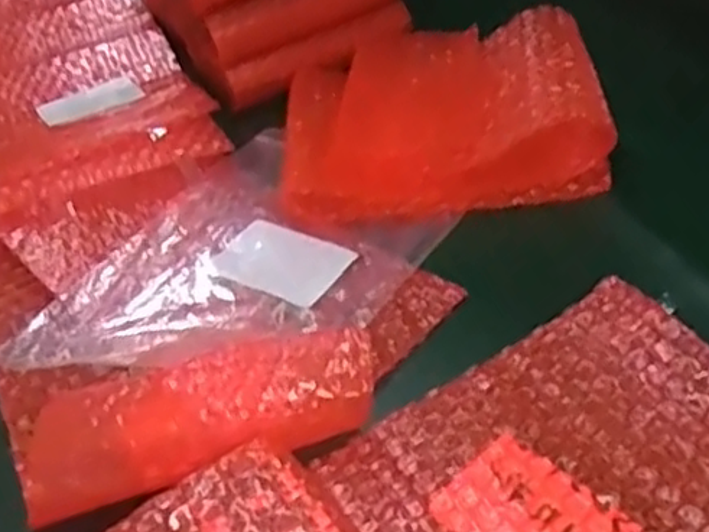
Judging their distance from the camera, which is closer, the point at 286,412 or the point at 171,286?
the point at 286,412

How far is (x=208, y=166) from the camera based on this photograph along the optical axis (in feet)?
1.737

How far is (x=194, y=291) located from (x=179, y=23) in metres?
0.242

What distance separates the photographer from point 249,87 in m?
0.594

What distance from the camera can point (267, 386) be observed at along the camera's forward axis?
1.173 feet

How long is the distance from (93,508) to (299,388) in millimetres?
99

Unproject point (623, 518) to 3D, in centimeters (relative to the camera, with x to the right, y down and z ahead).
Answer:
(10.4, 9.8, 34.4)

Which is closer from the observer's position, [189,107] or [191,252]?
[191,252]

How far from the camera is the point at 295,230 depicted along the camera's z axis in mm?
490

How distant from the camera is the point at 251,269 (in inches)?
18.67

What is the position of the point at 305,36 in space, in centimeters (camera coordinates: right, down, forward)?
(-3.4, -15.9, 60.5)

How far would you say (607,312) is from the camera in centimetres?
41.8

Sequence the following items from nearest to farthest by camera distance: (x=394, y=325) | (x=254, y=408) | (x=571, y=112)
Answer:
(x=254, y=408), (x=394, y=325), (x=571, y=112)

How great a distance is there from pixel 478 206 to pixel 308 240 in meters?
0.098

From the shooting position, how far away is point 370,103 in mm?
555

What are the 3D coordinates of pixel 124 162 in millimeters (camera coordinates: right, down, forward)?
(-135, -61, 516)

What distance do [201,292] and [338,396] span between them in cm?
12.9

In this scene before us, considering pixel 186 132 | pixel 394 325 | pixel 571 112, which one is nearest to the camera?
pixel 394 325

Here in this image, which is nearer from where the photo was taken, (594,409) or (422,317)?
(594,409)

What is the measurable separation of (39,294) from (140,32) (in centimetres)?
28.2

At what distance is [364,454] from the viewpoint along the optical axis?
1.248ft

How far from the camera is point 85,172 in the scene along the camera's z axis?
1.677 ft

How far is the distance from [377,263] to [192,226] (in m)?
0.113
